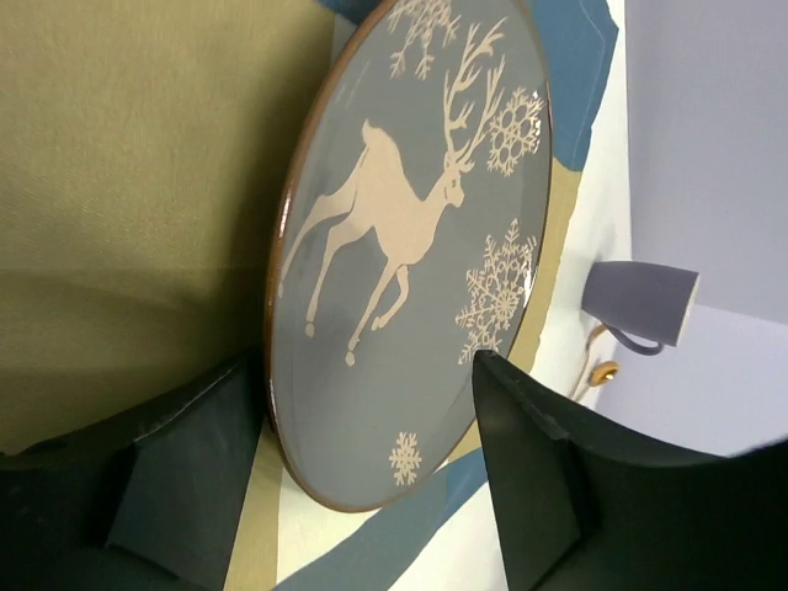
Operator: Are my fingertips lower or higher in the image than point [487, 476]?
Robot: Higher.
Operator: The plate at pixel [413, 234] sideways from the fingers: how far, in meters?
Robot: Right: 0.015 meters.
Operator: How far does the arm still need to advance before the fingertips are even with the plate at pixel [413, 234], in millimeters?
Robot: 64 millimeters.
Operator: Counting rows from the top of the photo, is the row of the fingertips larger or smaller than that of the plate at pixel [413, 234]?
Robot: Larger.
